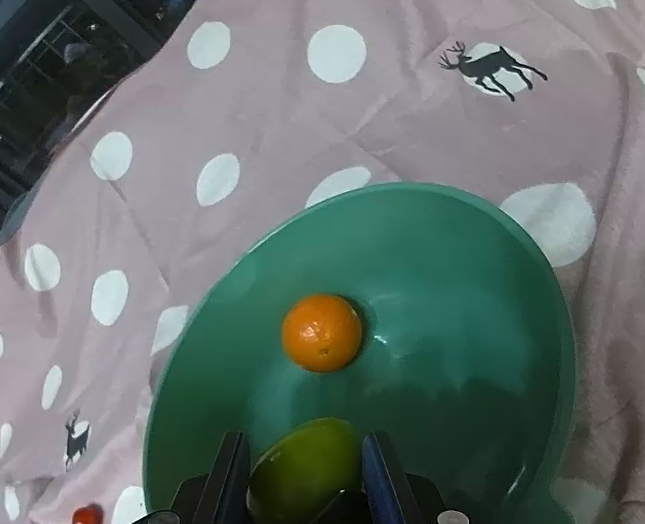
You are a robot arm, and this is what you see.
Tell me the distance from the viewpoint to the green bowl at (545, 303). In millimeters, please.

129 mm

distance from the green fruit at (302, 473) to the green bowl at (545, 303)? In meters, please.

0.096 m

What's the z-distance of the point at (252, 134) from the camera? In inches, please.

18.4 in

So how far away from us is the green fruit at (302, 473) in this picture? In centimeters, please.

10.2 cm

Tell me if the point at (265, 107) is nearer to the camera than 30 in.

Yes

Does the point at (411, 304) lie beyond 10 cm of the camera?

Yes

